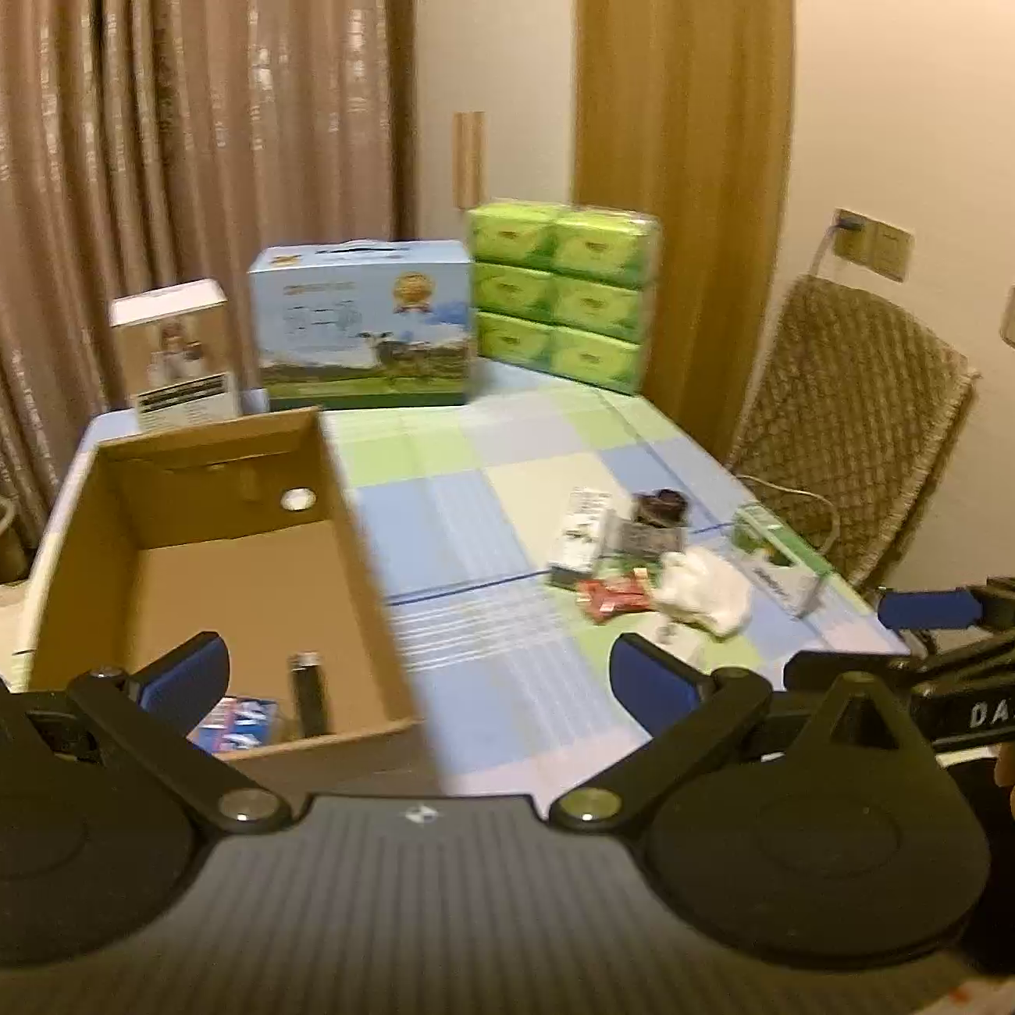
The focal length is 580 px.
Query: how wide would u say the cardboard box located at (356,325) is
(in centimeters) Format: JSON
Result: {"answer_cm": 27.2}
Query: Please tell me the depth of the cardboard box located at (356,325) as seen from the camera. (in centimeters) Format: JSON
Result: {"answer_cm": 71.2}
